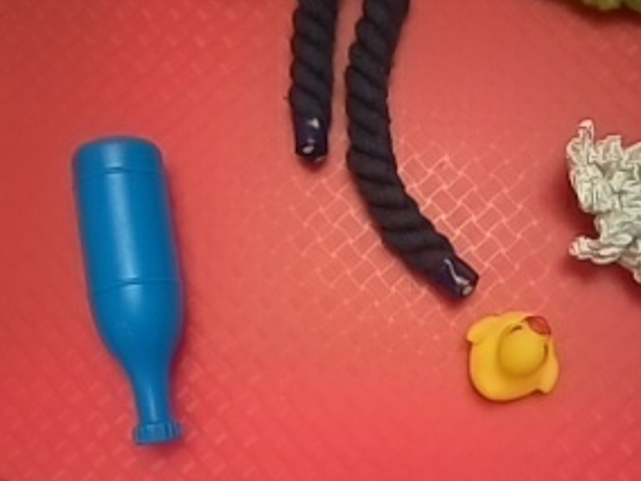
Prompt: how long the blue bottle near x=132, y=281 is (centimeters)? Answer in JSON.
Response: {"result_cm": 11.3}

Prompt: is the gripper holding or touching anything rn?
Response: No, nothing that can be seen.

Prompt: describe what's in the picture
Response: A blue plastic bottle, two dark rope ends, a yellow rubber duck and a crumpled whitish object lie on a red textured surface, with a bit of something green at the top right corner.

